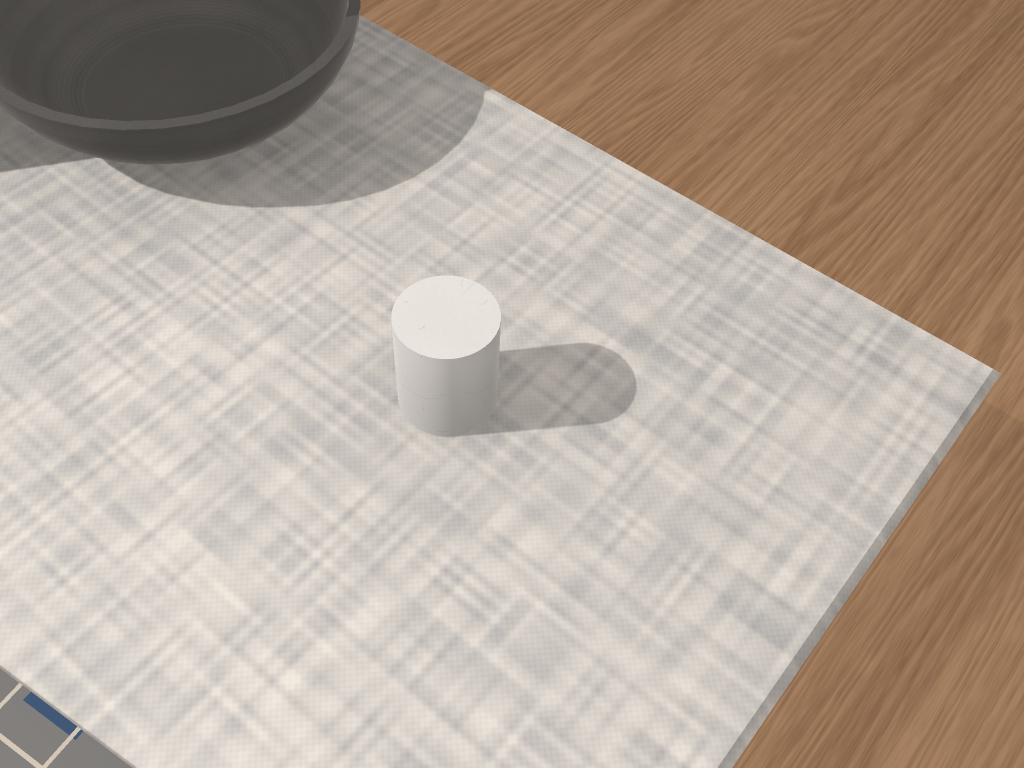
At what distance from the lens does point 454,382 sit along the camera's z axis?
20.4 cm

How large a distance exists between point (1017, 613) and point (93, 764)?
118.2 cm

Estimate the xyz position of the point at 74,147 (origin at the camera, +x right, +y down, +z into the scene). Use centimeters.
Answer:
(-10.1, -5.5, 24.0)

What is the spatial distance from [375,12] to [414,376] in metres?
1.710

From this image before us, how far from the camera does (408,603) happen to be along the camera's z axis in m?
0.196

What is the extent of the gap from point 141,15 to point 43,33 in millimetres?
28

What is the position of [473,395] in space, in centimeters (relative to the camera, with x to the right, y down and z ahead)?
(-0.8, 0.2, 21.0)

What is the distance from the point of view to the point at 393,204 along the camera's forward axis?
26.0cm

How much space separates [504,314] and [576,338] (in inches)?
0.70

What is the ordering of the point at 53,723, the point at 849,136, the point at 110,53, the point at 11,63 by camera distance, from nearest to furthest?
the point at 53,723 → the point at 11,63 → the point at 110,53 → the point at 849,136

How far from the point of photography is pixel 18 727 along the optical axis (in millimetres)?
179

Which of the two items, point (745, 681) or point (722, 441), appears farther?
point (722, 441)

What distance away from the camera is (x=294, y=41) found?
286mm

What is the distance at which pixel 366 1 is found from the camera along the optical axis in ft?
5.897

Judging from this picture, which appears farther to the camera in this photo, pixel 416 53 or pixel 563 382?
pixel 416 53

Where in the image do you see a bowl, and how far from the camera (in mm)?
(168,71), 281 mm

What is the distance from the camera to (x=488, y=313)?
0.672ft

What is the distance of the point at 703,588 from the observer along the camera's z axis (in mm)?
200
